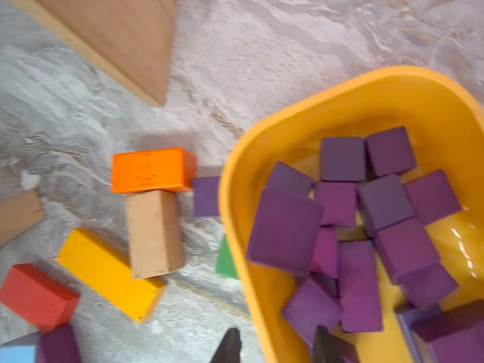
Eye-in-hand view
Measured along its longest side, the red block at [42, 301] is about 63 mm.
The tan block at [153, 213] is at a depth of 216 mm.
